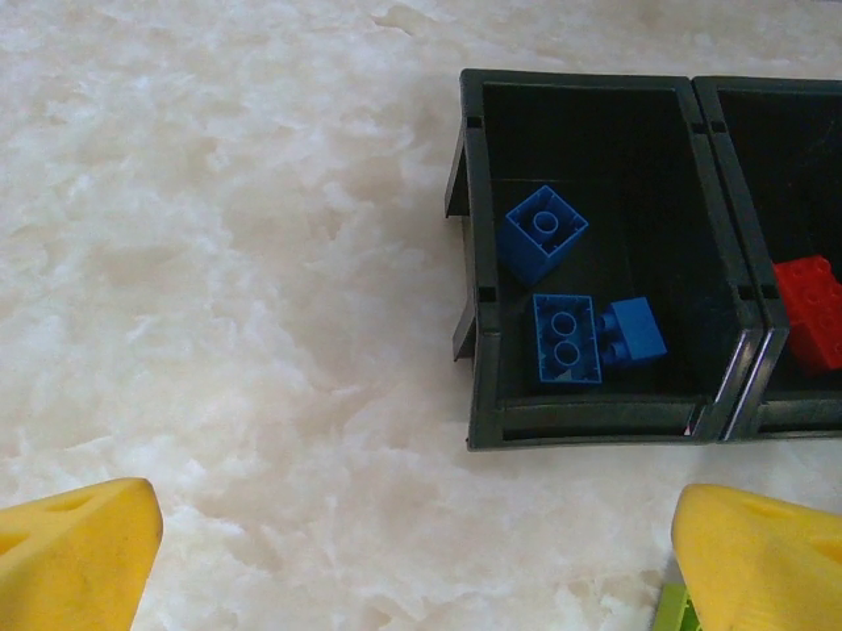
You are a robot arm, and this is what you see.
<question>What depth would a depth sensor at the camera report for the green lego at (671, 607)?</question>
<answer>About 0.231 meters</answer>
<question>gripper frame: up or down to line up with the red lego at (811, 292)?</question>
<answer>Down</answer>
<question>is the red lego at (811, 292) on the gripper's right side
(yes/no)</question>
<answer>Yes</answer>
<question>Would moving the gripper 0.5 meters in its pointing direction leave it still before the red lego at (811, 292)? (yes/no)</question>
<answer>No</answer>
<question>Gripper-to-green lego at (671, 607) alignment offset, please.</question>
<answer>Right 0.116 meters; down 0.147 meters</answer>
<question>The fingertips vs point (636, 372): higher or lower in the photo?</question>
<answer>Lower</answer>
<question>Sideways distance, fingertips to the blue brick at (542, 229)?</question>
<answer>Right 0.067 meters</answer>
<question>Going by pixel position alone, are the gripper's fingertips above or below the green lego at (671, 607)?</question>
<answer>Above</answer>
